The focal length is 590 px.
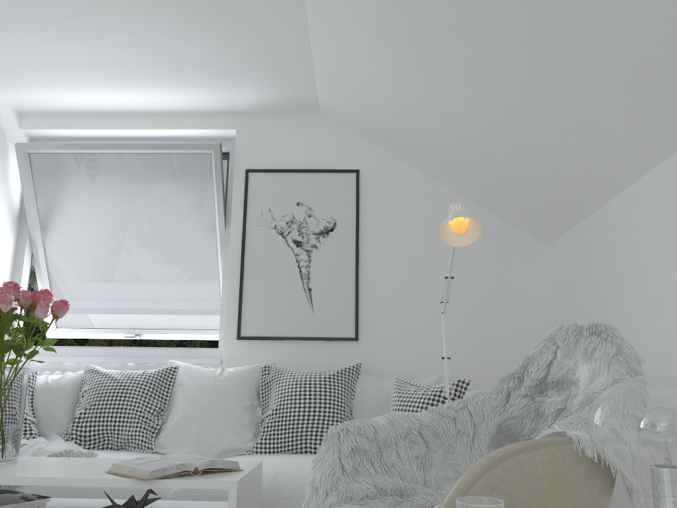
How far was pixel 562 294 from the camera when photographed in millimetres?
3307

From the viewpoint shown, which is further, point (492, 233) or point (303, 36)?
point (492, 233)

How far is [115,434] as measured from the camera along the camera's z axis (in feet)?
9.34

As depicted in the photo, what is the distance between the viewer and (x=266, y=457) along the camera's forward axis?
2592 millimetres

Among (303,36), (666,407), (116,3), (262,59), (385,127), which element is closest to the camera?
(666,407)

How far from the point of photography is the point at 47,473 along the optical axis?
5.63 feet

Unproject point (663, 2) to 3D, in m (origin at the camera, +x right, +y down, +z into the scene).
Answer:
(0.89, -0.69, 1.61)

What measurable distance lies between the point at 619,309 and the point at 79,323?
3.37 meters

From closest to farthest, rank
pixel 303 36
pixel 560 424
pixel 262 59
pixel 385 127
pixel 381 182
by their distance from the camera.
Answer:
1. pixel 560 424
2. pixel 303 36
3. pixel 262 59
4. pixel 385 127
5. pixel 381 182

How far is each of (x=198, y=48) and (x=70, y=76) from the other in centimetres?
86

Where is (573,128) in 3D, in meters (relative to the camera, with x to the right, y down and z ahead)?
(0.95, -0.51, 2.36)

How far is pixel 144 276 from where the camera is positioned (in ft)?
12.9

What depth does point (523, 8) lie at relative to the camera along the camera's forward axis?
1.94m

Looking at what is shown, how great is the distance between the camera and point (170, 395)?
305cm

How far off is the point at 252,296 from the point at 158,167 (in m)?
1.03

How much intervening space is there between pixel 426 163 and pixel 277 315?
1.27m

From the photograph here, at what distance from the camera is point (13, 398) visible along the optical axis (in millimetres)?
1912

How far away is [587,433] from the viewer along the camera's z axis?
123 cm

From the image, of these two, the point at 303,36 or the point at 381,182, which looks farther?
the point at 381,182

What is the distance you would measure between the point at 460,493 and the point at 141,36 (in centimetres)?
272

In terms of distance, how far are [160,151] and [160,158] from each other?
0.18 ft

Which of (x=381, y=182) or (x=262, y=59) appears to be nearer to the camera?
(x=262, y=59)

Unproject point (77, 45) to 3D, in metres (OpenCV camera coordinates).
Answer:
(-1.36, -1.08, 3.06)
